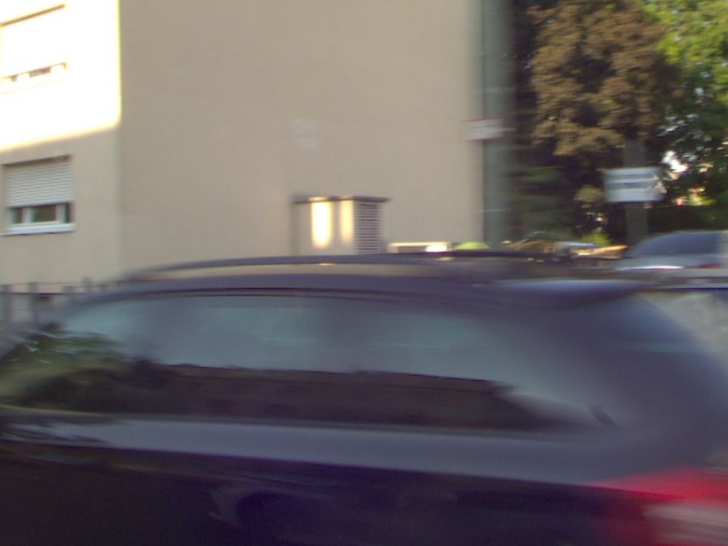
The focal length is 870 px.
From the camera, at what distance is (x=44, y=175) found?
57.4 feet

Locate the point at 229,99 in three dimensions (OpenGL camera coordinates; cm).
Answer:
(-271, 336, -1776)

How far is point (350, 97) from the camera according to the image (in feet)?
67.9

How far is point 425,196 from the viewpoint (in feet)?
75.8

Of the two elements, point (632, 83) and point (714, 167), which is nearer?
point (632, 83)

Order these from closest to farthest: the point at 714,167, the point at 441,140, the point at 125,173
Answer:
the point at 125,173 → the point at 441,140 → the point at 714,167

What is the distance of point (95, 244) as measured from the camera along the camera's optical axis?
53.4 feet

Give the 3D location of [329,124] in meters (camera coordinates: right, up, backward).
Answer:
(-0.79, 3.29, -20.07)

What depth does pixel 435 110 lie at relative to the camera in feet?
77.1

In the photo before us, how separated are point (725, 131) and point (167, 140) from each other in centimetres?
2562

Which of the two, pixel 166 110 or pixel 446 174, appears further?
pixel 446 174

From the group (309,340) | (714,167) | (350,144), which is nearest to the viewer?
(309,340)

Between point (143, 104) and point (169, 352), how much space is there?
13887 mm

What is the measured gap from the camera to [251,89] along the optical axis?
18254mm

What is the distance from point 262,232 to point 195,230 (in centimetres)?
179

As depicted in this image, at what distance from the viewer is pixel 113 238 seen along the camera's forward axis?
16.0m

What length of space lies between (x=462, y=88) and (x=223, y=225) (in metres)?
9.82

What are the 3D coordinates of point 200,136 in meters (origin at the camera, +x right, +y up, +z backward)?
(-3.17, 2.57, -17.20)

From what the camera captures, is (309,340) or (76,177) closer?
(309,340)

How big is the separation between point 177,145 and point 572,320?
15.3 metres

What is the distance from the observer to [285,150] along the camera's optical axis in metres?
19.0

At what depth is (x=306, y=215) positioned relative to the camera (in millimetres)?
19042

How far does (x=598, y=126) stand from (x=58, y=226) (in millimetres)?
17541
